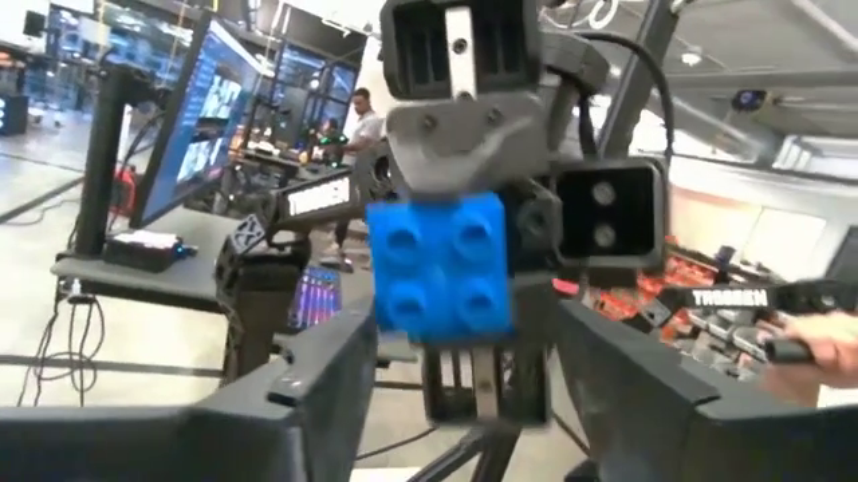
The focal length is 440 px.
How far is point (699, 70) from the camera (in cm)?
405.1
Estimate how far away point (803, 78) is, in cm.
364.6
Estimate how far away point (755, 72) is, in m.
3.92
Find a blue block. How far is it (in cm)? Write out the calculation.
Location: (436, 240)
Opposite edges: (434, 202), (446, 341)
Size in pixels = sqrt((446 - 434)**2 + (341 - 202)**2) = 140 px
True size ~ 3.4 cm
Distance from the camera = focal length * true size / size in pixels = 440 * 3.4 / 140 = 10.7 cm
